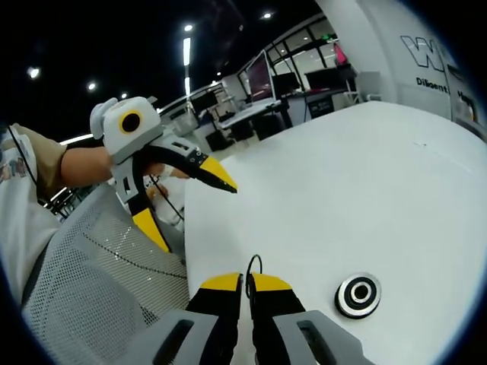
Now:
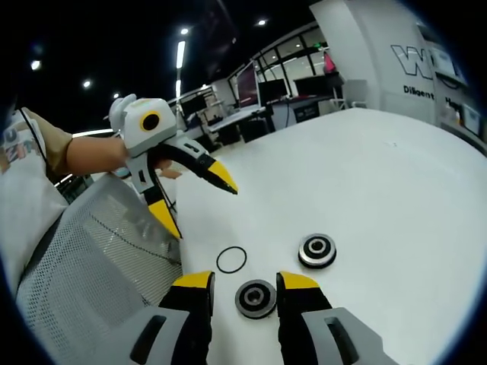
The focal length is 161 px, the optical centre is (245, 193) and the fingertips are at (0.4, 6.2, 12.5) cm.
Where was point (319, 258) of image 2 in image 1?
[361, 309]
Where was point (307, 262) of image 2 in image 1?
[348, 313]
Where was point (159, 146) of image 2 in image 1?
[145, 148]
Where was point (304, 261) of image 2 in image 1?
[344, 312]
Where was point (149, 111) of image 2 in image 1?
[128, 111]
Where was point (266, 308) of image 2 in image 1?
out of view
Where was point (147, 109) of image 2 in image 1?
[126, 110]
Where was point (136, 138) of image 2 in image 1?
[118, 143]
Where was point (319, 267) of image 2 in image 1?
[359, 317]
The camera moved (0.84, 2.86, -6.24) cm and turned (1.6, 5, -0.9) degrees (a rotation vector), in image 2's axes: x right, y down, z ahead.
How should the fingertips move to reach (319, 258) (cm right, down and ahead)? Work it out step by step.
Same point in image 1: (361, 309)
Lens distortion: too large to triangulate
Depth by eye ≈ 14.4 cm
Right of the camera ≈ 7.6 cm
Down from the camera ≈ 6.8 cm
From the fingertips = (right, down, depth) - fingertips = (7.6, 6.8, 14.4) - (0.4, 6.2, 12.5) = (7.2, 0.6, 1.9) cm
Between the fingers? no
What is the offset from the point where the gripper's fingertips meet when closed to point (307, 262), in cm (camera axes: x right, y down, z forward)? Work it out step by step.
Same point in image 1: (348, 313)
Lens distortion: too large to triangulate
Depth by eye ≈ 14.8 cm
Right of the camera ≈ 6.5 cm
Down from the camera ≈ 7.3 cm
From the fingertips = (right, down, depth) - fingertips = (6.5, 7.3, 14.8) - (0.4, 6.2, 12.5) = (6.1, 1.1, 2.3) cm
Between the fingers? no
